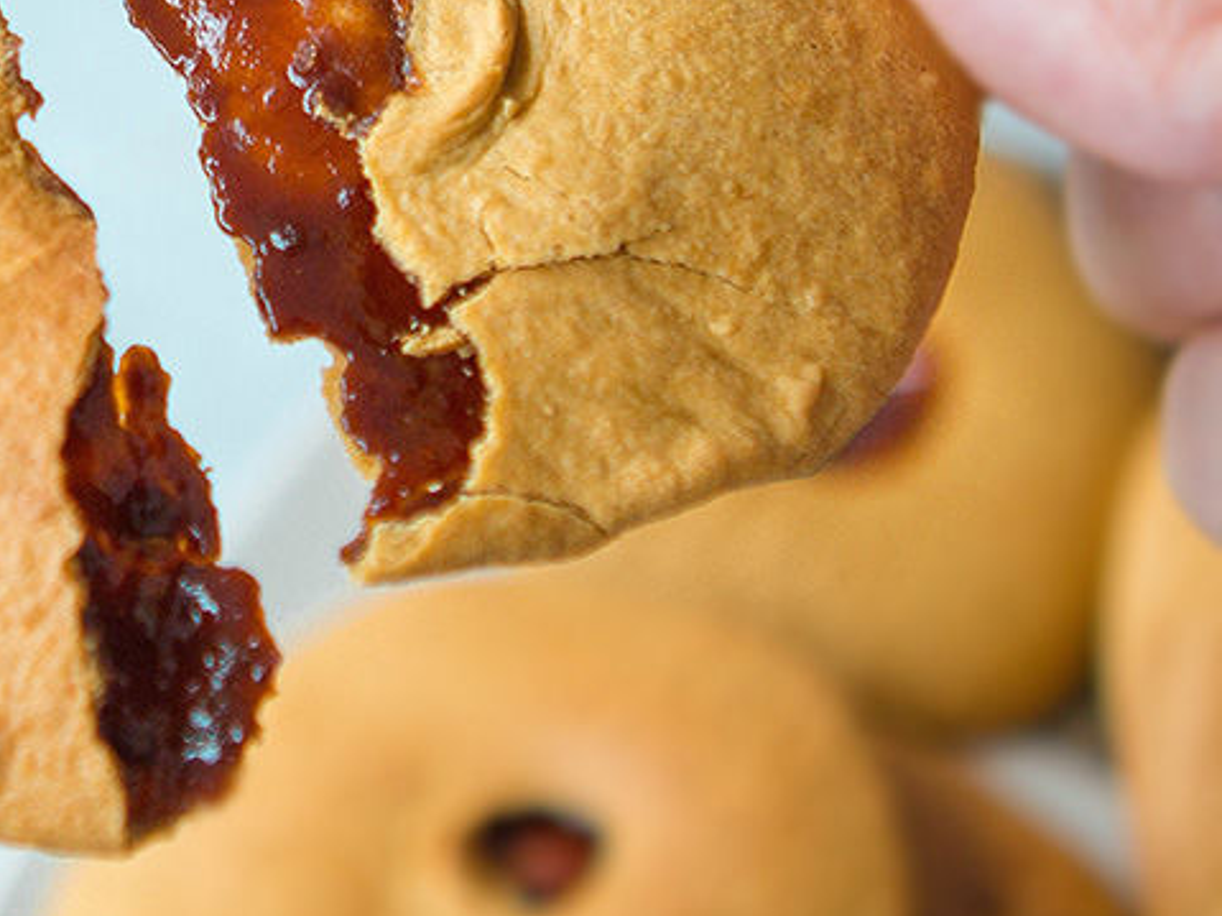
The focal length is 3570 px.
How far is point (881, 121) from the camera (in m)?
0.212
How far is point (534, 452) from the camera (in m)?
0.203
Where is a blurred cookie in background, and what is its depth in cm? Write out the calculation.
Pixel: (945, 496)
Edges: (817, 654), (1093, 302)
Size in the image = √((1093 − 817)² + (654 − 302)²) = 447 px
Actual size ≈ 4.5 cm
Distance = focal length × actual size / size in the image = 3570 × 4.5 / 447 = 35.9 cm
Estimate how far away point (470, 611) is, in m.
0.350
